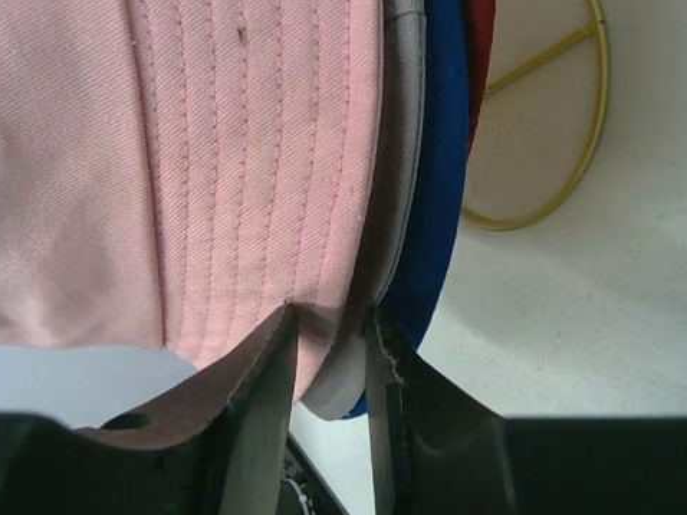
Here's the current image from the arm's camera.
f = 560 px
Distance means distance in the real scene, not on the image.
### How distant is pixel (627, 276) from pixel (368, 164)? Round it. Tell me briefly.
About 15cm, straight-line.

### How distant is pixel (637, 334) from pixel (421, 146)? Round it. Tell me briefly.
About 15cm, straight-line.

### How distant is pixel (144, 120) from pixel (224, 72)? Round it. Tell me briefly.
About 2cm, straight-line.

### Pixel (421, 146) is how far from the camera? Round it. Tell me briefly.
About 13cm.

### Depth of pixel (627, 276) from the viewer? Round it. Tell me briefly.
That's 23cm.

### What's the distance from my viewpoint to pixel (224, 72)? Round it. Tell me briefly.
I'd estimate 13cm.

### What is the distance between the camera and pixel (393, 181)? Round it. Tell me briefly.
I'd estimate 14cm.

